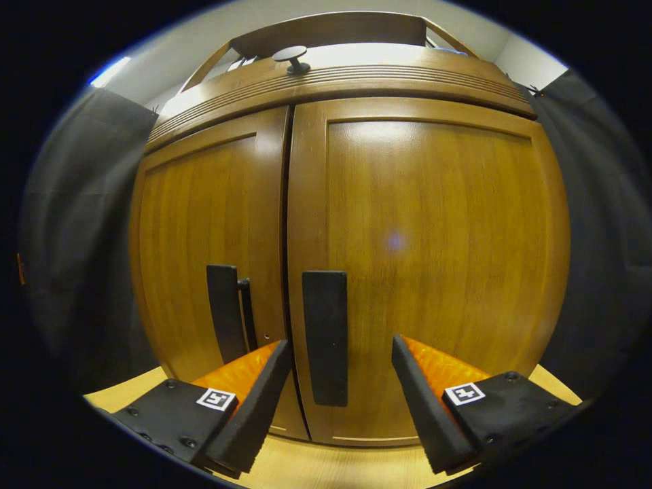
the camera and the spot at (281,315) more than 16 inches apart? No
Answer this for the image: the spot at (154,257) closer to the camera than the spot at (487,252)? No
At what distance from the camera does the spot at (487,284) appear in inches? 6.4 inches
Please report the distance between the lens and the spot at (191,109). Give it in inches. 9.4 inches
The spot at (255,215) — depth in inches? 8.4 inches
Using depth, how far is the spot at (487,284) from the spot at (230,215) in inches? 10.8 inches
